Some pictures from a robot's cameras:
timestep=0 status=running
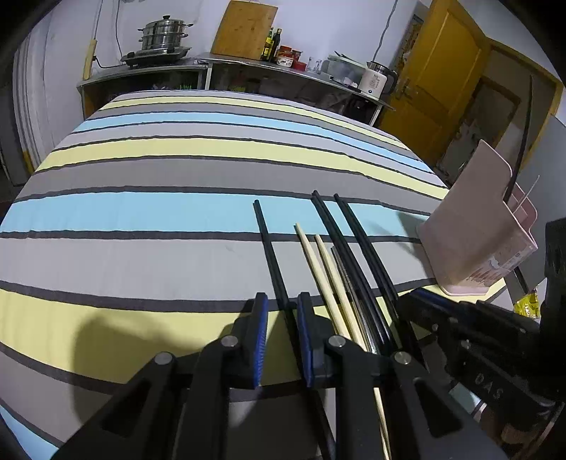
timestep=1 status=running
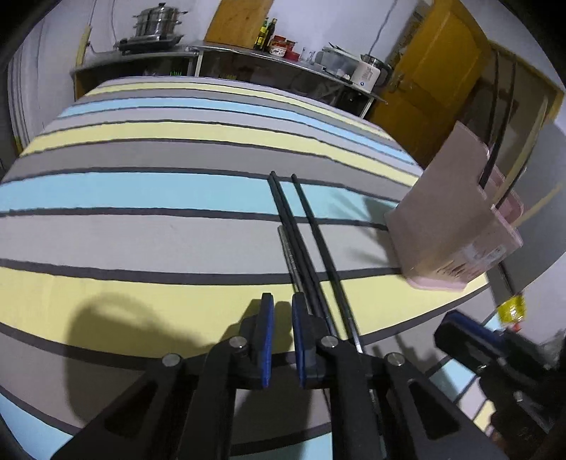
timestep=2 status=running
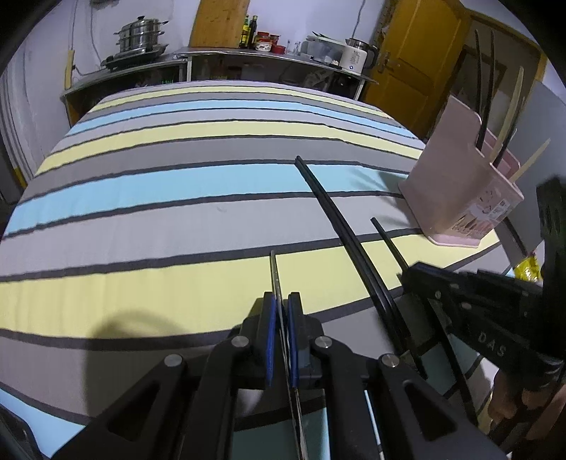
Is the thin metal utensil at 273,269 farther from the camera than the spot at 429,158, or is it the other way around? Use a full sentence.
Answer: As for the thin metal utensil at 273,269 and the spot at 429,158, the farther away is the spot at 429,158.
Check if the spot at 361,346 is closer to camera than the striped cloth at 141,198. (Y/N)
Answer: Y
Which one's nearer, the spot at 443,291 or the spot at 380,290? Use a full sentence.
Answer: The nearer to the camera, of the spot at 443,291 and the spot at 380,290, is the spot at 443,291.
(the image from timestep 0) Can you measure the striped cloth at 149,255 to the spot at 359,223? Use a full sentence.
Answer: Going straight from the striped cloth at 149,255 to the spot at 359,223 covers 17.6cm.
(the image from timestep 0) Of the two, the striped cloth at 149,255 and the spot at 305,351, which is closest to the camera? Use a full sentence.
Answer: The striped cloth at 149,255 and the spot at 305,351 differ in depth, and the closer of them is the spot at 305,351.
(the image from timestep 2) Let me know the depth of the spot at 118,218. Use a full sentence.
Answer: The spot at 118,218 is at a depth of 13.4cm.
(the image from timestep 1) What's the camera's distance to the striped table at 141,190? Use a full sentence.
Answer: The striped table at 141,190 appears at a camera distance of 14.4cm.
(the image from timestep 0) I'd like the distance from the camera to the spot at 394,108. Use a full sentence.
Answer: Measured from the camera, the spot at 394,108 is 102.8cm away.
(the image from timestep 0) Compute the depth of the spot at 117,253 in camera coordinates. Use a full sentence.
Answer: The camera is separated from the spot at 117,253 by 11.6cm.
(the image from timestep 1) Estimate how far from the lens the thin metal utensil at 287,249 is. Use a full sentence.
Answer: The photo places the thin metal utensil at 287,249 at a depth of 15.6cm.
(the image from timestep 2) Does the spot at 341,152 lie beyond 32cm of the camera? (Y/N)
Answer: N
